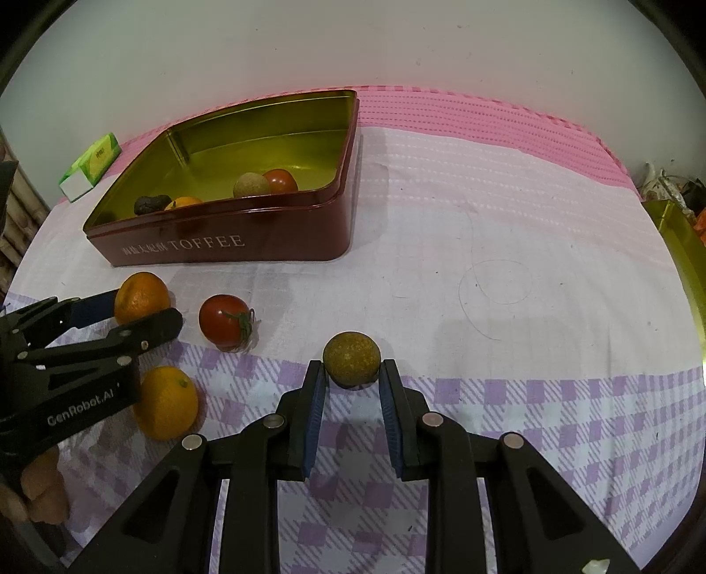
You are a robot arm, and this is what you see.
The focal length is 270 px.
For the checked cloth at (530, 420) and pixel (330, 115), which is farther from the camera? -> Pixel (330, 115)
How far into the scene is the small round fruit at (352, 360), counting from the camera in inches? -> 4.3 inches
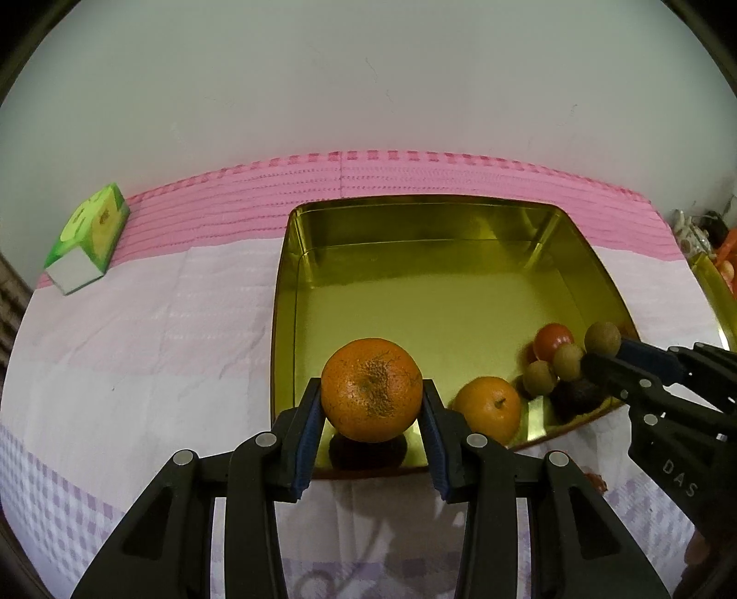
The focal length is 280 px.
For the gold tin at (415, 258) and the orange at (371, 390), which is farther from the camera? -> The gold tin
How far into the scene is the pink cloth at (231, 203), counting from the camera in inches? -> 10.8 inches
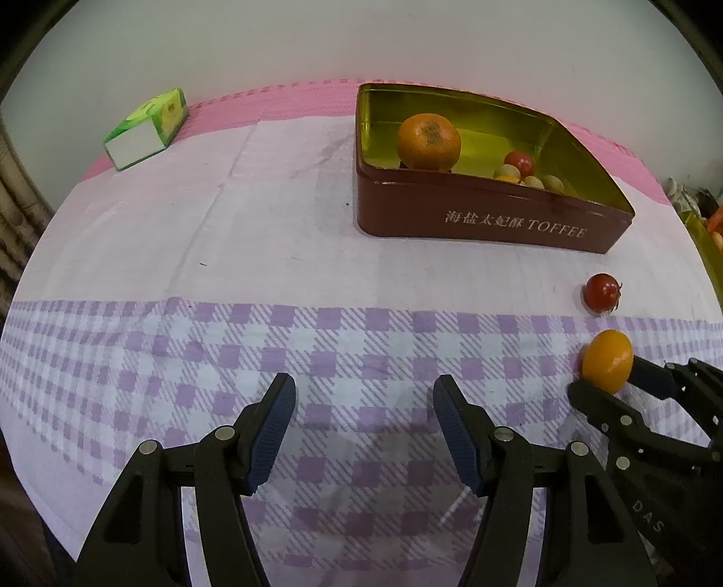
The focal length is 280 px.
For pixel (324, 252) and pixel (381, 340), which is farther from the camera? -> Pixel (324, 252)
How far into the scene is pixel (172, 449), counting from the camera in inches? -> 2.5 inches
